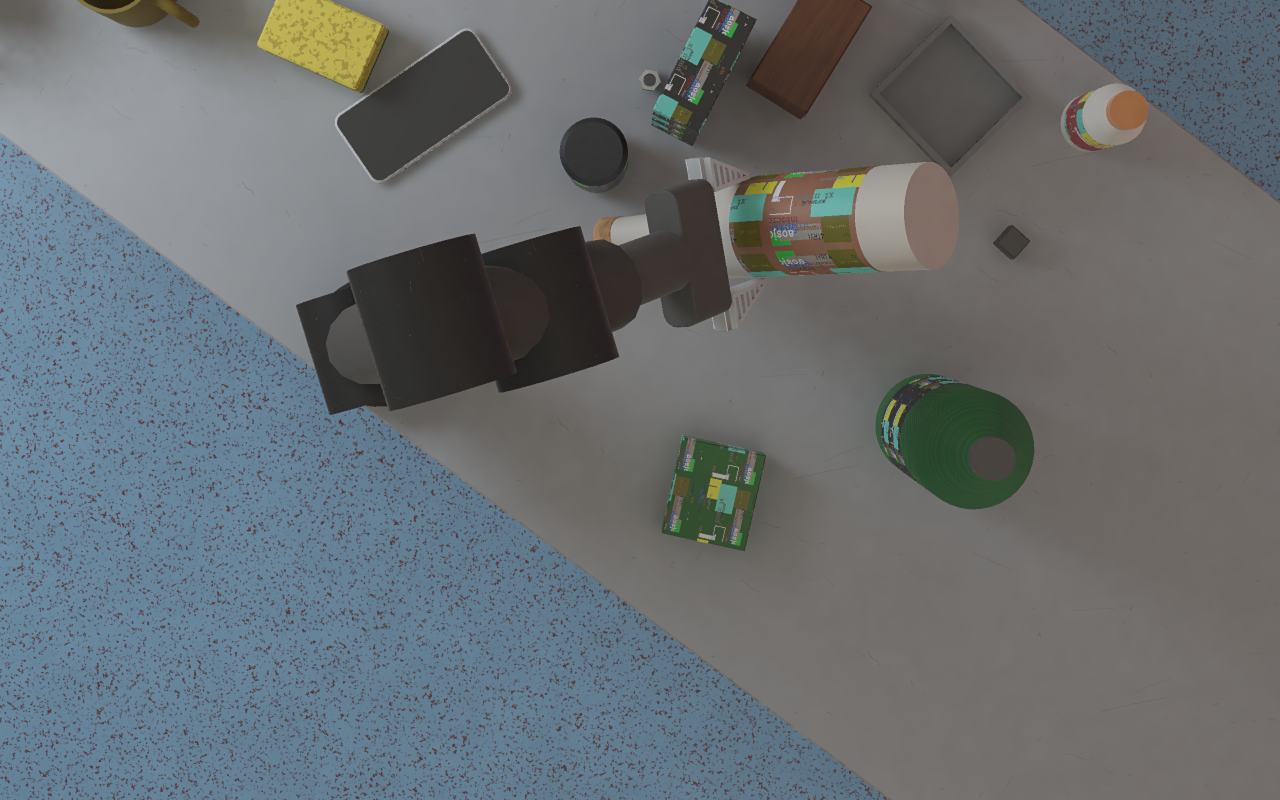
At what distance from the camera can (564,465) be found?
5.531 feet

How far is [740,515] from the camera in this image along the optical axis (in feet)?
5.45

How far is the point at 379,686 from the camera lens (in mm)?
2366

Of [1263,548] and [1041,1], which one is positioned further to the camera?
[1041,1]

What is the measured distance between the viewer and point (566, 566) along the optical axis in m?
2.36

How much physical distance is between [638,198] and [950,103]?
0.896 feet

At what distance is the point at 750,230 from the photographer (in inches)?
57.34

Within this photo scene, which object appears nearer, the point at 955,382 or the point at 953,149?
the point at 955,382

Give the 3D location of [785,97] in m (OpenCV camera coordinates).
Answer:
(0.117, -0.244, 1.604)

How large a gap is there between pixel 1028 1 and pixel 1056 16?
0.04 metres

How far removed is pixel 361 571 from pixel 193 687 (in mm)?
244

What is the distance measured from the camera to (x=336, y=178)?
5.478ft

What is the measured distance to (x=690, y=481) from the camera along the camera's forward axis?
1.66 metres

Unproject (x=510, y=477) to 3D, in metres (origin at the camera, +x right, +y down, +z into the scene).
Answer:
(-0.110, 0.066, 1.686)

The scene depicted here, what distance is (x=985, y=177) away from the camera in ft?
5.49

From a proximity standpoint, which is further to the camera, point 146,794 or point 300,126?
point 146,794

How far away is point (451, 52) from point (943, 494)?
0.56 metres
